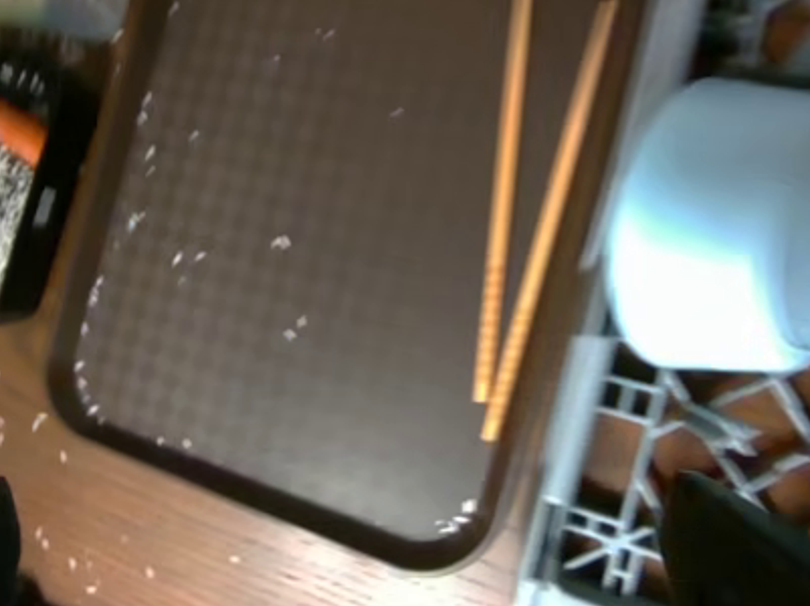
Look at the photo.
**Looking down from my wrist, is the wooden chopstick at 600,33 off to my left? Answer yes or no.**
No

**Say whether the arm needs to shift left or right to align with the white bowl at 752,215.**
From what I can see, right.

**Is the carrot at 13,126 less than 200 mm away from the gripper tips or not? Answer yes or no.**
No

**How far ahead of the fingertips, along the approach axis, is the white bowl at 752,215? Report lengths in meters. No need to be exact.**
Around 0.13 m forward.

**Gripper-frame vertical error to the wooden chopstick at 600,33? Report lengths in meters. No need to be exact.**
Shift 0.05 m up.

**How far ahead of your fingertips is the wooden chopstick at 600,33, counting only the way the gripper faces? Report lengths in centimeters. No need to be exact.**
About 30 cm, forward only.

